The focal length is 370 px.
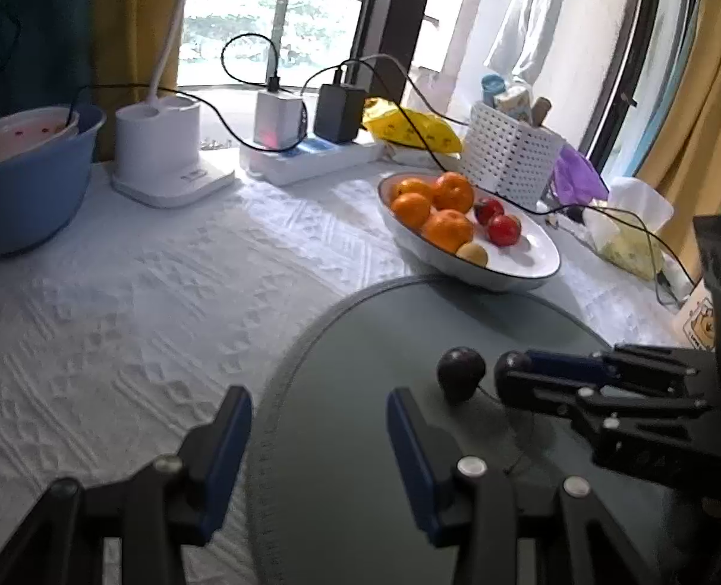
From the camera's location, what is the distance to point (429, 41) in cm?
187.5

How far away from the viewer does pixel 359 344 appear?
0.668 feet

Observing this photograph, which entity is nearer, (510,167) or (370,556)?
(370,556)

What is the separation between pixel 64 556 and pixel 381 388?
161 mm

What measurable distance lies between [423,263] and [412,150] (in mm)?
227

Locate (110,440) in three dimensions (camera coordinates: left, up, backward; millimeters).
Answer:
(107, -64, -121)

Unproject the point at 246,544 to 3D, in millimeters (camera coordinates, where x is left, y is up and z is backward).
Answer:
(41, -97, -110)

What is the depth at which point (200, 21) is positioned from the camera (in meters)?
1.280

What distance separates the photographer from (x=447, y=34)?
1.764 metres

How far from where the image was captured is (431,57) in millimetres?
1911

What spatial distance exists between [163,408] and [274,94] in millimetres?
297

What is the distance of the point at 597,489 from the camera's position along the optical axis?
159mm

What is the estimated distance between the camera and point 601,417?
0.406 ft

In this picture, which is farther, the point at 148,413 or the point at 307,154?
the point at 307,154

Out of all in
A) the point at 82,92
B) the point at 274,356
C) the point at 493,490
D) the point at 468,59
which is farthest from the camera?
the point at 468,59

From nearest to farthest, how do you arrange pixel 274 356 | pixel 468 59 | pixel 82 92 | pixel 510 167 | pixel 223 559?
pixel 223 559 < pixel 274 356 < pixel 82 92 < pixel 510 167 < pixel 468 59

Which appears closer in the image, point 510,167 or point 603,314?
point 603,314

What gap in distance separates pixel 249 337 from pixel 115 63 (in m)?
0.293

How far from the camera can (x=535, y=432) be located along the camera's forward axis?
0.603 feet

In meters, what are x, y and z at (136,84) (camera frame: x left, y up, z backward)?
(0.201, 0.200, -0.251)

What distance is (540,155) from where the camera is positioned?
0.380 metres

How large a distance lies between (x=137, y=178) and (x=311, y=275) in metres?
0.182

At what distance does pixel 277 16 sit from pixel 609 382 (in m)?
1.979
